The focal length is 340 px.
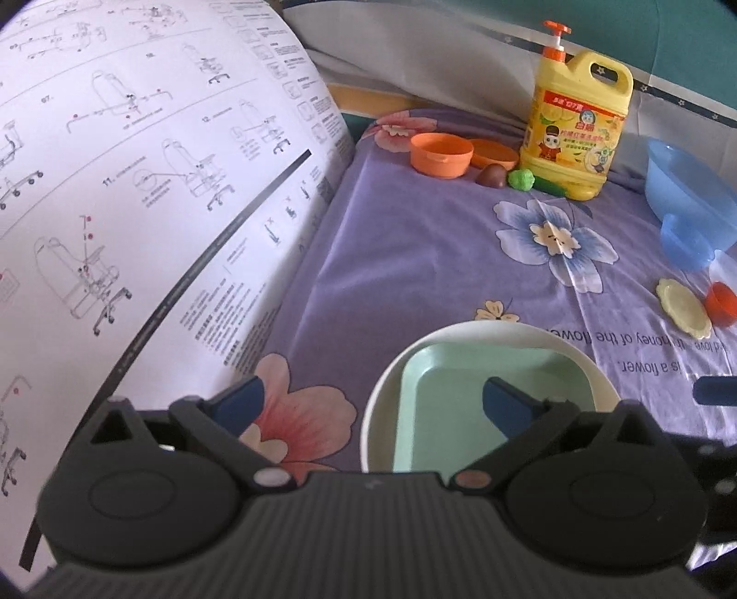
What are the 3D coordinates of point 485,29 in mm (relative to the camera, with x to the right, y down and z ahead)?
(205, -479, 450)

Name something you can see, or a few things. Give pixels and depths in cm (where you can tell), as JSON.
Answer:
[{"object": "purple flowered cloth", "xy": [415, 258], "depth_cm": 33.1}, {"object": "big white instruction sheet", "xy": [138, 184], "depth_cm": 22.3}, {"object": "orange bowl", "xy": [441, 155]}, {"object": "yellow detergent bottle", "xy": [574, 134], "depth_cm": 38.9}]

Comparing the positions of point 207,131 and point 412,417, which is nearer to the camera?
point 412,417

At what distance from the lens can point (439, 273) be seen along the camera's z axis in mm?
318

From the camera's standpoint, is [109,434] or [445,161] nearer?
[109,434]

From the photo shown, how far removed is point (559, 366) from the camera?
22.5 cm

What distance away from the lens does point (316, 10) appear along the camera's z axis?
18.22 inches

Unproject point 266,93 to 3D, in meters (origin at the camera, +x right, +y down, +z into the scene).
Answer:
(-0.141, -0.273, 0.389)

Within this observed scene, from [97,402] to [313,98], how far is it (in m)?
0.530

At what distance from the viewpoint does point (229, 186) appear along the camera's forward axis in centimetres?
30.5

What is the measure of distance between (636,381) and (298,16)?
0.750m

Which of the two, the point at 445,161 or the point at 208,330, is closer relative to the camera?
the point at 208,330

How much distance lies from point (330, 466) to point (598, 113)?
0.531m

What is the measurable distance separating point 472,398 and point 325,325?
12.8 cm

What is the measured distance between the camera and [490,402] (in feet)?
0.405

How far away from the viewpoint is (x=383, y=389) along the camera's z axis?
214mm

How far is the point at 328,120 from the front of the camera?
535mm

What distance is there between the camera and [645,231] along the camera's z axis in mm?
394
